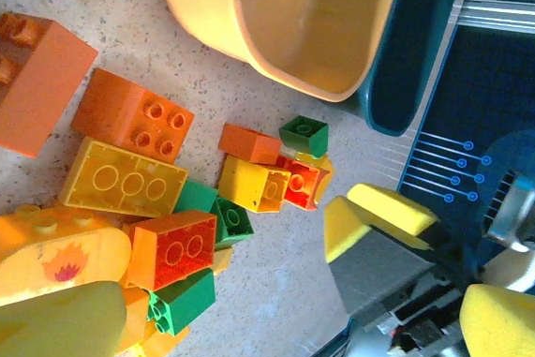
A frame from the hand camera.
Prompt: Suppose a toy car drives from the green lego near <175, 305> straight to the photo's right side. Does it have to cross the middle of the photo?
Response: Yes.

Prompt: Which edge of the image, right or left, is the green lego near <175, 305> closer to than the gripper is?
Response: Left.

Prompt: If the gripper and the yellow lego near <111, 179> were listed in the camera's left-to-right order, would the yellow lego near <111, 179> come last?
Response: No.

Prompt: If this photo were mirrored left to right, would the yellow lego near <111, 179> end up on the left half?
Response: No.

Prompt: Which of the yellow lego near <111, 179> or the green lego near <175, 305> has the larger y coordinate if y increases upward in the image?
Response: The yellow lego.

